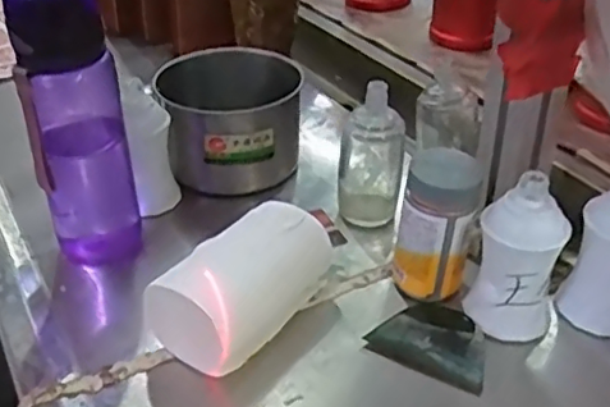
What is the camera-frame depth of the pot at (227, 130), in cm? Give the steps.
Edge pixels: (152, 88), (301, 88)
Real size parallel to the image plane ≈ 14.4 cm
Apparent size = 301 − 152 = 149 px
Focal length ≈ 720 px
Distance from the camera = focal length × real size / apparent size = 720 × 14.4 / 149 = 69.6 cm
